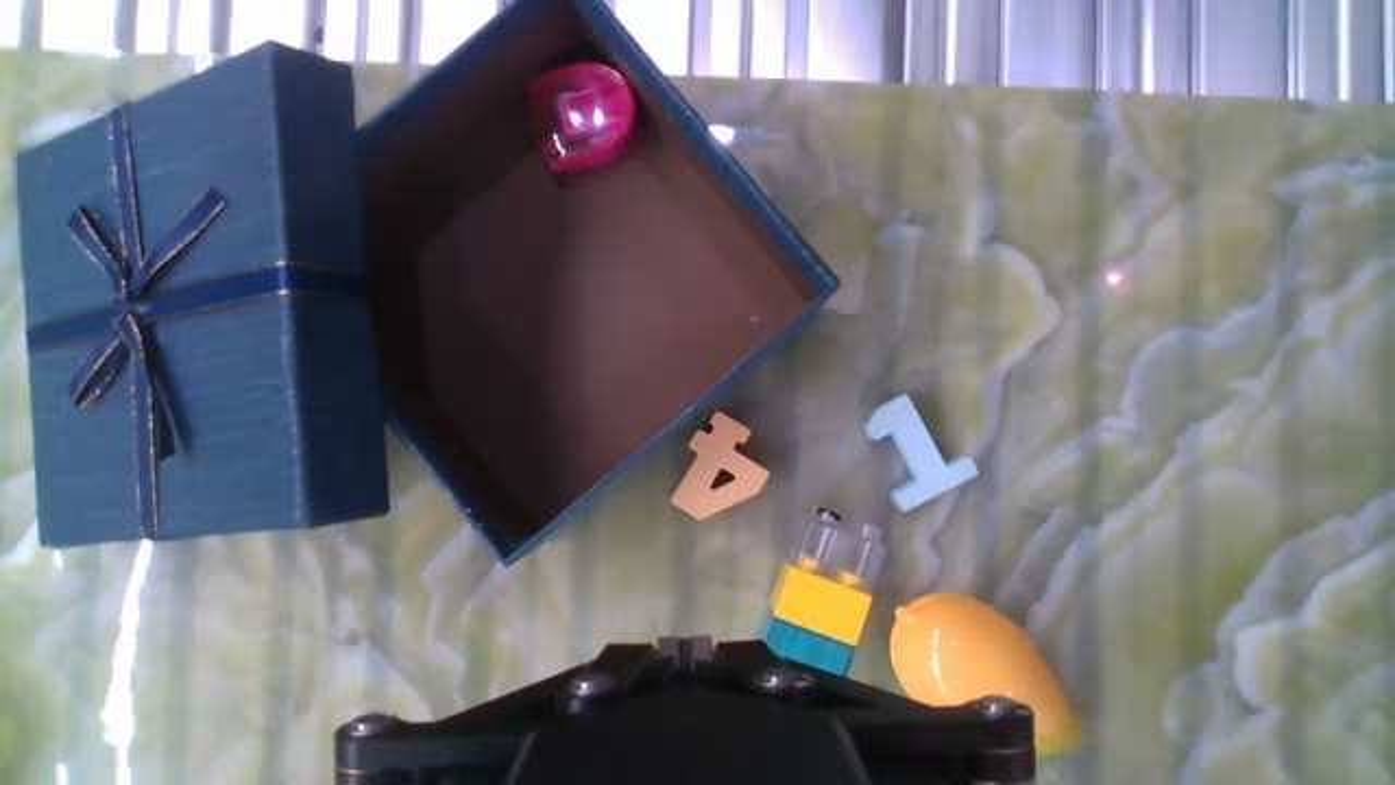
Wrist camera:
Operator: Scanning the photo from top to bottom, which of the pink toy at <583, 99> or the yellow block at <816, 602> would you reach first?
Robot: the pink toy
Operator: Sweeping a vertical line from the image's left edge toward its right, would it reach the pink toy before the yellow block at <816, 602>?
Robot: yes
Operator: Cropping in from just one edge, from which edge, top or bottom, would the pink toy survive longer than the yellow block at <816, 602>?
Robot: bottom
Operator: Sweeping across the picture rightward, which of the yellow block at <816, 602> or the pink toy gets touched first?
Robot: the pink toy
